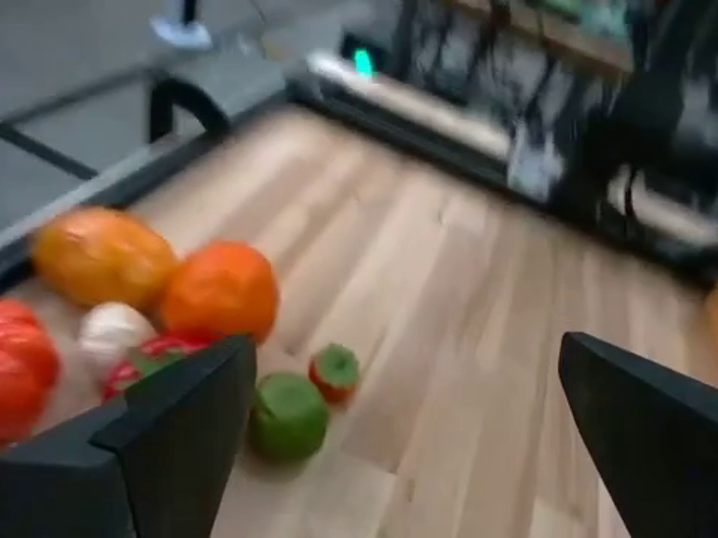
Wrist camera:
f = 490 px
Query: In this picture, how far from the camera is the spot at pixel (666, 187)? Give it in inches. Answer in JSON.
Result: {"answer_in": 66.0}
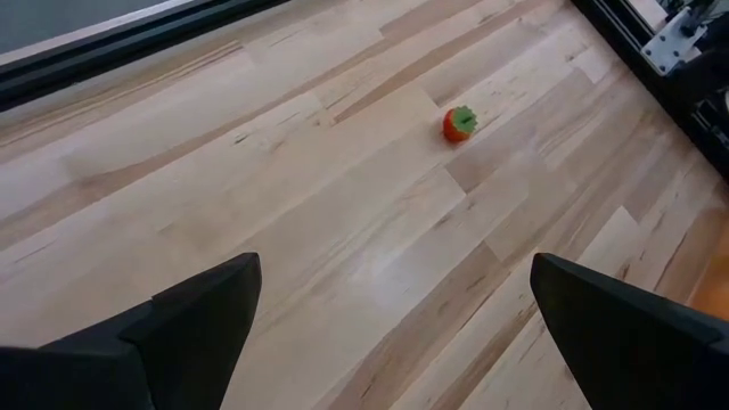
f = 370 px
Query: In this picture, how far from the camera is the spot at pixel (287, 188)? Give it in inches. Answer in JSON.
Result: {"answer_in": 12.8}
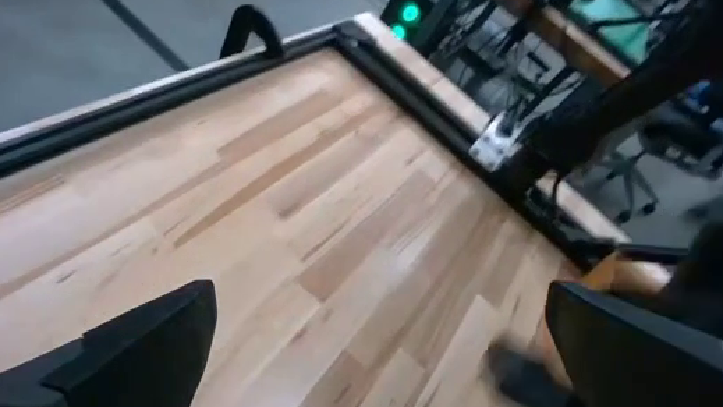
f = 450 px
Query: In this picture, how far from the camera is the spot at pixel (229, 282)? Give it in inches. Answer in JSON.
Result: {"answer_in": 16.5}
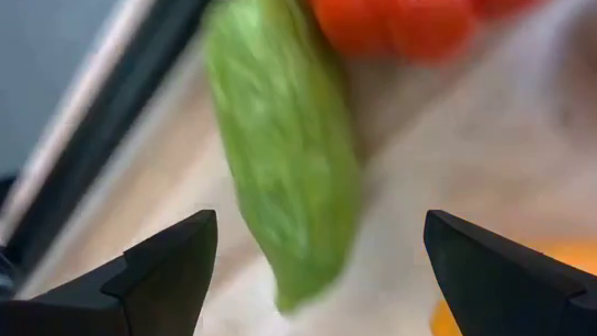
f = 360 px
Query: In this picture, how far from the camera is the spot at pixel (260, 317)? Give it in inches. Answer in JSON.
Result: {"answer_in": 7.5}
